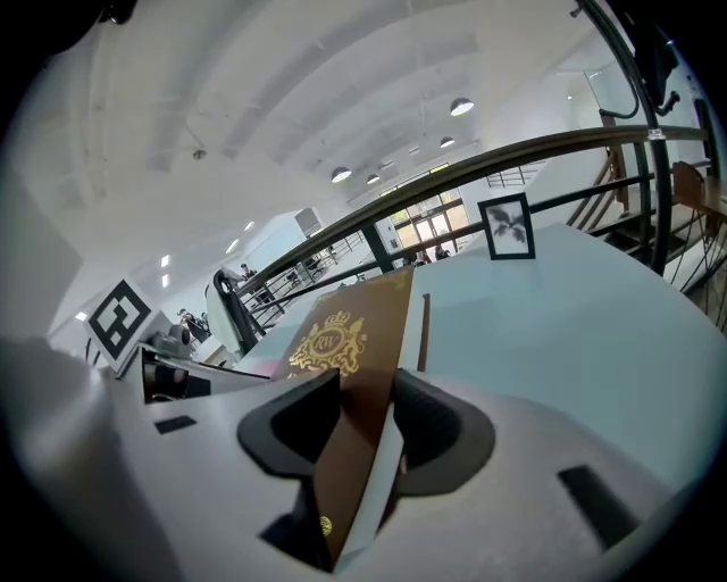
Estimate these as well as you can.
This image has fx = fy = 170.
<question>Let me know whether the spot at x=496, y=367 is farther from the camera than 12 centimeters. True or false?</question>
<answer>True.</answer>
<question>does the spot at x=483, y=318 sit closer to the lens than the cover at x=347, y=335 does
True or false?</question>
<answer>False.</answer>
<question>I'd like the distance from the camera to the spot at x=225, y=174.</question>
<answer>Depth: 264.6 centimeters.</answer>
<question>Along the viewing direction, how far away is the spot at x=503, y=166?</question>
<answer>The camera is 40.8 centimeters from the spot at x=503, y=166.</answer>
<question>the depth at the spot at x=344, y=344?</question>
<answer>It's 13.3 centimeters away.</answer>
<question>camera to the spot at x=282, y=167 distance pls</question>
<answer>It's 394.6 centimeters away.</answer>
